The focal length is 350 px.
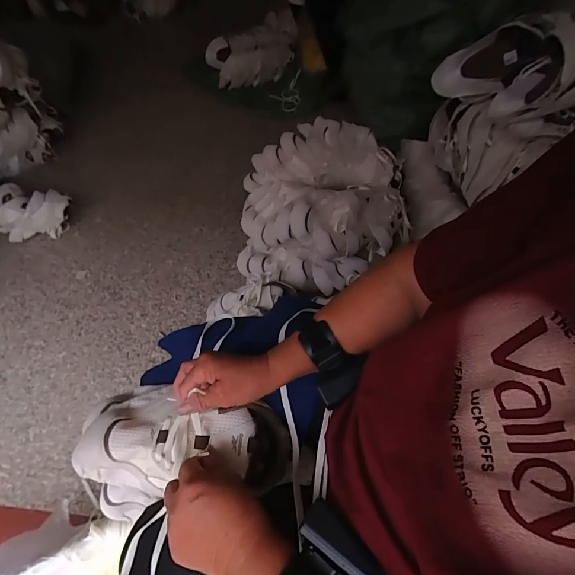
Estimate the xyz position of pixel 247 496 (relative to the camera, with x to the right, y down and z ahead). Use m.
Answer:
(-0.037, 0.194, 0.327)

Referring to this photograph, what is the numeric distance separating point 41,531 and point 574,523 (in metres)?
0.83

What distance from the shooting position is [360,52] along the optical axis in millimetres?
1161

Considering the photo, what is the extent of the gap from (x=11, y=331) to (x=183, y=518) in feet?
3.28

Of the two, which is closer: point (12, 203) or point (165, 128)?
point (12, 203)

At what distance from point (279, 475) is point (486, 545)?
281 mm

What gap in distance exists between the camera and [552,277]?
0.20 m

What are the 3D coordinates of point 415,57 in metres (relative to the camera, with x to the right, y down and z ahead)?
(0.385, -0.691, 1.057)

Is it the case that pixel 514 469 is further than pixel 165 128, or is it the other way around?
pixel 165 128

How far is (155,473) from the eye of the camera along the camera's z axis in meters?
0.41

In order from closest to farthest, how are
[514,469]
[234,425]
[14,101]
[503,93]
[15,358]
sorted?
[514,469], [234,425], [503,93], [15,358], [14,101]

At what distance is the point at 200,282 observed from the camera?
1080 mm

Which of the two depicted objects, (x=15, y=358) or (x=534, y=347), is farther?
(x=15, y=358)

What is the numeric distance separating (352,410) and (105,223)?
1244mm

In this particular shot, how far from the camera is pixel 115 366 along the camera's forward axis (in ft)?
3.10

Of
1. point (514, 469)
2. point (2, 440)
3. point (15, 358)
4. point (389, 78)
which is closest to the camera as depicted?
point (514, 469)

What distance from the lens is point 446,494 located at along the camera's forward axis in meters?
0.23

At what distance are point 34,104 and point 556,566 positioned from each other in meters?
1.95

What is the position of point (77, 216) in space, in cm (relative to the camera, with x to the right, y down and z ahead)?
(-76.3, -25.9, 127.9)

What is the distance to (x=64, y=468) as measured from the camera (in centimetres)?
79.4

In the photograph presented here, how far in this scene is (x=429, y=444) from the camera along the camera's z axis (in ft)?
0.85

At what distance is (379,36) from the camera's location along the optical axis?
3.534 feet

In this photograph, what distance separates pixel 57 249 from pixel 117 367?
20.77 inches
